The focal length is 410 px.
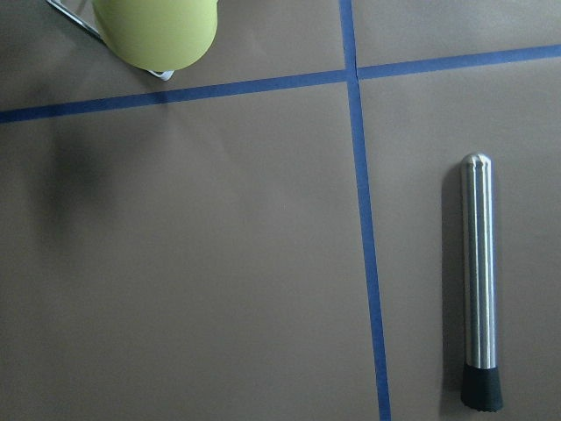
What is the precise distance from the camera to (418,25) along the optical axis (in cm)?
33.2

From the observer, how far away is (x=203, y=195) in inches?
13.63

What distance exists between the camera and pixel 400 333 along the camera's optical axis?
0.352 metres

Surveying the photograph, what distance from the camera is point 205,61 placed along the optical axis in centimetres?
33.8

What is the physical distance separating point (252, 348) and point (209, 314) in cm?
4.9

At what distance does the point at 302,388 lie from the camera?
0.358m

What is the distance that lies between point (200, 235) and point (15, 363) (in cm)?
20.3

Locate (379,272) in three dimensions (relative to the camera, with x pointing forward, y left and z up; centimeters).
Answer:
(34.8, -8.4, -5.1)

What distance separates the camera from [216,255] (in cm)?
35.0

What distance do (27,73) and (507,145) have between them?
40.6 cm

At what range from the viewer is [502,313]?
349 mm

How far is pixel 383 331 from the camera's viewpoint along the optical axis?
1.155ft

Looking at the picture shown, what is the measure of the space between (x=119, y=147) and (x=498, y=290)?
0.344 metres

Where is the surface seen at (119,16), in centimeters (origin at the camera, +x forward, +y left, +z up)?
(20.6, 8.2, 10.0)

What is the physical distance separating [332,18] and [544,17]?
0.567 feet

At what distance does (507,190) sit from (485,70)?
101 mm

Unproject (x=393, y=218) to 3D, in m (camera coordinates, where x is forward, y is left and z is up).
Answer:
(0.344, -0.095, -0.005)

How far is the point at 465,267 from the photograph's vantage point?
1.116 feet
